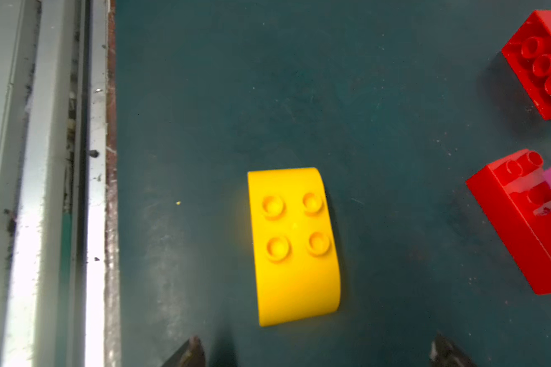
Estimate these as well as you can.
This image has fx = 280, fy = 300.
What's the camera's distance to the green mat @ (379,79)?
A. 4.0 cm
B. 18.3 cm
C. 8.5 cm
D. 39.2 cm
B.
Roughly how far is the green mat @ (379,79) from the loose yellow brick @ (294,243) in the actual scene?
A. 4.2 cm
B. 7.2 cm
C. 12.5 cm
D. 21.7 cm
C.
How wide does the loose yellow brick @ (294,243) measure?
A. 6.1 cm
B. 3.1 cm
B.
